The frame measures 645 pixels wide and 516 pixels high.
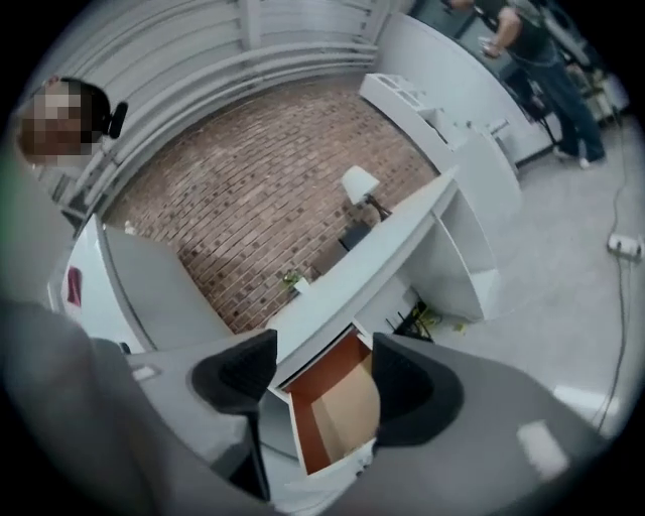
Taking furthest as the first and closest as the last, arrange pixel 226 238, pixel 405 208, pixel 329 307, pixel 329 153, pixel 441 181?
pixel 329 153, pixel 226 238, pixel 405 208, pixel 441 181, pixel 329 307

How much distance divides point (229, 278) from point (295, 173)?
2.777 ft

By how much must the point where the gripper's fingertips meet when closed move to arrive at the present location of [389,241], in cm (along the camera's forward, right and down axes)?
(39.5, 23.7, -11.3)

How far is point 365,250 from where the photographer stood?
2.131 feet

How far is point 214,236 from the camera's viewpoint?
33.90 inches

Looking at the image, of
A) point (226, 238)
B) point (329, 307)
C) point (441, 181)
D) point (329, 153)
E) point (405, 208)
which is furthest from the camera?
point (329, 153)

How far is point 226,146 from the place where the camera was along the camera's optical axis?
920 millimetres

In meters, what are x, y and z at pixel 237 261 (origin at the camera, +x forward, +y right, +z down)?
(0.880, -0.536, 0.019)

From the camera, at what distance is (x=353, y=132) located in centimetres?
116.5

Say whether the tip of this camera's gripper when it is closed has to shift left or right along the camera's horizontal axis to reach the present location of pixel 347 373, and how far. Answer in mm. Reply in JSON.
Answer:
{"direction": "right", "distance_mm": 88}

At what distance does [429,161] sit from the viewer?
135.2 cm

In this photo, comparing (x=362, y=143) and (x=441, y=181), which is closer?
(x=441, y=181)

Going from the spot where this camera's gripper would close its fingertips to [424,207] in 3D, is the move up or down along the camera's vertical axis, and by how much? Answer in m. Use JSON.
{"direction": "up", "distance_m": 0.249}

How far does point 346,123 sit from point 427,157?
1.00m

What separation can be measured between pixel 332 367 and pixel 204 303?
0.75 metres

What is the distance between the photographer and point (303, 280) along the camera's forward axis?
802mm

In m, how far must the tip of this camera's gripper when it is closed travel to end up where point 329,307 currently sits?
0.31

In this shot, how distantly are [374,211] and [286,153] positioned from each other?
0.81 meters

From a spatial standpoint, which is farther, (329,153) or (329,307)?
(329,153)

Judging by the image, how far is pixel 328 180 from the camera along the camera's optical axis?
1.06m

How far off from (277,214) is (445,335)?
4.242ft

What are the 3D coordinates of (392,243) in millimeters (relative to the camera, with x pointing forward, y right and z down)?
(464, 223, -49)

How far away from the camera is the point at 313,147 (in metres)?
1.06

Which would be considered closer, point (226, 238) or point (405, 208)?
point (405, 208)

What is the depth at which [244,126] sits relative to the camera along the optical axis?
964 mm

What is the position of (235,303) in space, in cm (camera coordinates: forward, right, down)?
(85.3, -54.6, 28.2)

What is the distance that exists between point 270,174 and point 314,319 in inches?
39.94
